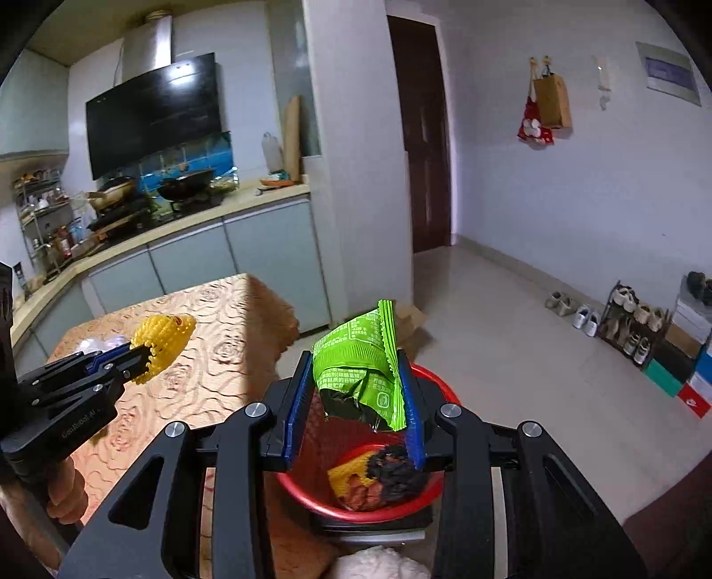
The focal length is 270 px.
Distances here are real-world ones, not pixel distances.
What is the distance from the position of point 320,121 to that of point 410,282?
0.761 metres

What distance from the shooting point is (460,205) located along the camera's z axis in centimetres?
215.3

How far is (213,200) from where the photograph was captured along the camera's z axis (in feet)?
3.905

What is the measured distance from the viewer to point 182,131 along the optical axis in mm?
1080

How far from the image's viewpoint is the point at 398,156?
916 mm

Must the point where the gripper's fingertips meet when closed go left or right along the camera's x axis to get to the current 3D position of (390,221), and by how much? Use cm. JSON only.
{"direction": "right", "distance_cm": 14.0}

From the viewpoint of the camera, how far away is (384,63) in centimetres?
72.5

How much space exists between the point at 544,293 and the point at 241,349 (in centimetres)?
182.9

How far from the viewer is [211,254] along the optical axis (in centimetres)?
103.8

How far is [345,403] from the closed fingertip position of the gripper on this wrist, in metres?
0.035

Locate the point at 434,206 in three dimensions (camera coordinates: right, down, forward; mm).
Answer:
(670, -709, 2131)

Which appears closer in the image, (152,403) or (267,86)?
(152,403)

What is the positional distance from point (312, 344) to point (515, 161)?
1.755m

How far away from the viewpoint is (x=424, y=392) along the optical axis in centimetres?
8.7

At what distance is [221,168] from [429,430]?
1.690 metres

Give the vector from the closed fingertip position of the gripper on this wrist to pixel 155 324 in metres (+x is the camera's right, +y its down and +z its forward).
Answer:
(-0.138, -0.015, 0.023)

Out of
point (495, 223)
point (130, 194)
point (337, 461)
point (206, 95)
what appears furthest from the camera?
point (495, 223)

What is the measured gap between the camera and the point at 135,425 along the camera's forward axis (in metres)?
0.243

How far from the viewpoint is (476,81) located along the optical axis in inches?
55.56

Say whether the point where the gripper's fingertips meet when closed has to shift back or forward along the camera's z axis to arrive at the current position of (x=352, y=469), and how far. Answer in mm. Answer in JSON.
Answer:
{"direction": "forward", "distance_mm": 191}

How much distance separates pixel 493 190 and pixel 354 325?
6.899ft

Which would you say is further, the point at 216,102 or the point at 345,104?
the point at 216,102

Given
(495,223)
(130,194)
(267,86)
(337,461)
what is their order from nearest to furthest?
(337,461) → (130,194) → (267,86) → (495,223)

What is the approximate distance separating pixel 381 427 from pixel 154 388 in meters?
0.379

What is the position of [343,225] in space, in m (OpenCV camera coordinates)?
(-0.037, -0.239, 0.953)

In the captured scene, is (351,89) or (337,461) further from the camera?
(351,89)

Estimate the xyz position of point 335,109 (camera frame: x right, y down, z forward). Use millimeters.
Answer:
(-59, -600, 757)
